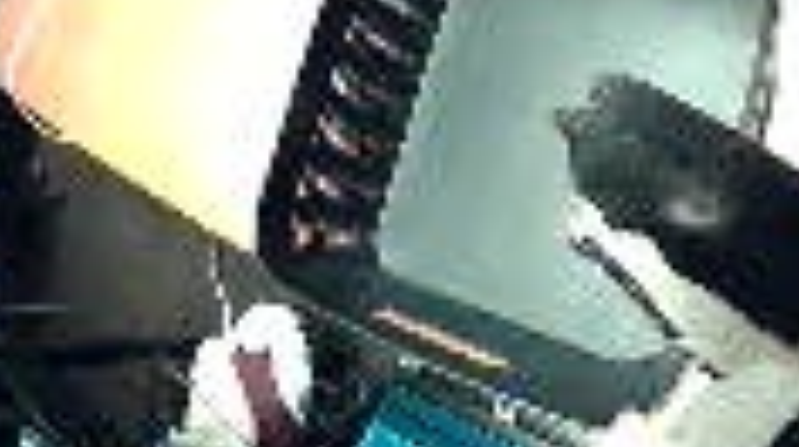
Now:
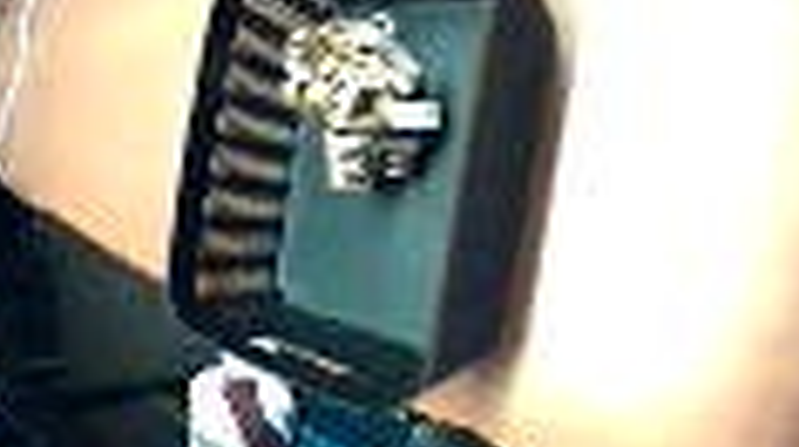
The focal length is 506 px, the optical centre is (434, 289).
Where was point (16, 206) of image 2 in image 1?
[31, 139]
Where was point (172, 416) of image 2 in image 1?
[171, 382]
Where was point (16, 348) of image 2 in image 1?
[4, 290]
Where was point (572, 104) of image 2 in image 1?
[782, 90]
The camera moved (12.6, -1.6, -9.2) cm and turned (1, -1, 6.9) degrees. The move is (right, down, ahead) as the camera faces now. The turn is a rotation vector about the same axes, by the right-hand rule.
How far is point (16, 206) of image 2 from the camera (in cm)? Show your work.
Match in image 1: (31, 139)
Lens distortion: too large to triangulate
Estimated depth ≈ 315.1 cm
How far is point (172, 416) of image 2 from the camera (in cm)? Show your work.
Match in image 1: (171, 382)
Lens distortion: too large to triangulate
Estimated depth ≈ 225.2 cm
